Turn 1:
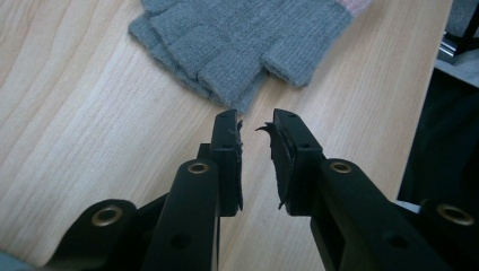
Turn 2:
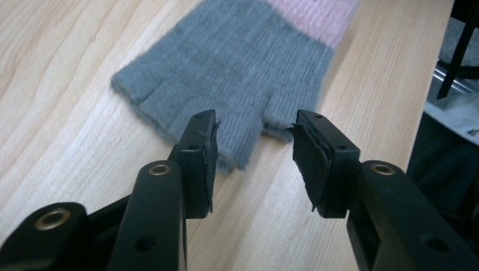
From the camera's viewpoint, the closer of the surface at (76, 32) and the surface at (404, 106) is the surface at (76, 32).
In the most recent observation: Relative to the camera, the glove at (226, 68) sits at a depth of 16.2 centimetres.
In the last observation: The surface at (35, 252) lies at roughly 4.8 centimetres from the camera.
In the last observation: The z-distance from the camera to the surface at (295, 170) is 16.0 centimetres.
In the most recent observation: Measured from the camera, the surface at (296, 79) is 16.4 centimetres away.
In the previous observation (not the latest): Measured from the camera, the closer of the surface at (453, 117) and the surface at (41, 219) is the surface at (41, 219).
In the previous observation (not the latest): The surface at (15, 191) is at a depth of 12.8 centimetres.
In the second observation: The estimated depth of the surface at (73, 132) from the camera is 14.5 centimetres.
